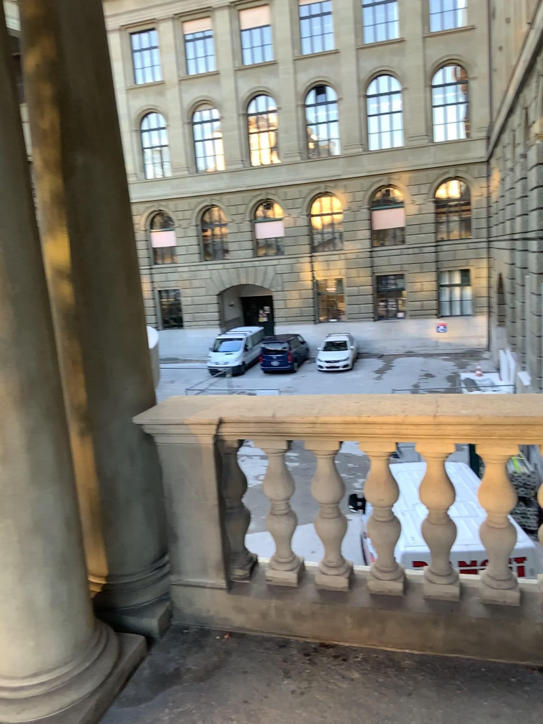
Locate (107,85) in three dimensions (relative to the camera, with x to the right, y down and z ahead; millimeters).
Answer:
(-686, -1134, 2523)

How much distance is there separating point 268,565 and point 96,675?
81 cm

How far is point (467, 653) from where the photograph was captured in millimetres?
2367

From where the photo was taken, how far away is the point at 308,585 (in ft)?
8.53

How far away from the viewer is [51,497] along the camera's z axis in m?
2.10

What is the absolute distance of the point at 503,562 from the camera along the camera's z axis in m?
2.36

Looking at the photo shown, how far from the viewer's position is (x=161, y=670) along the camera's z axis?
2.41 meters

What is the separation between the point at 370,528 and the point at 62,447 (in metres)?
1.29

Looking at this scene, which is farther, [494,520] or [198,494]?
[198,494]

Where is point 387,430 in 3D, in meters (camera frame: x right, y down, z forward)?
(0.45, 0.29, 2.33)

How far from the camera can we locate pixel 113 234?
2572 mm

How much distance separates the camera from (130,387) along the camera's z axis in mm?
2678

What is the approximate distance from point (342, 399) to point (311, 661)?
42.0 inches

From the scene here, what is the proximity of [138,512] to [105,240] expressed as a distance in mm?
1240

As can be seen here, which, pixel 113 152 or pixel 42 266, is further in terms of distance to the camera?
pixel 113 152

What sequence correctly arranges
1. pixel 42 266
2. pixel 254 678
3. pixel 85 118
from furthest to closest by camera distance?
pixel 85 118, pixel 254 678, pixel 42 266

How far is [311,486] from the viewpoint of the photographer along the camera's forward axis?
2553mm

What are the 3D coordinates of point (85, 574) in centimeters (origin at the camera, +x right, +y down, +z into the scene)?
(-71, 85, 231)

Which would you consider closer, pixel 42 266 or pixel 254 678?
pixel 42 266

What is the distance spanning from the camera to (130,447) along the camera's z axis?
8.87 ft

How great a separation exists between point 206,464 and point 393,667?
3.58 ft

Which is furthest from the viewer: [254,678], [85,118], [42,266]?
[85,118]

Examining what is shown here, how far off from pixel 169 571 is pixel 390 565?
40.8 inches
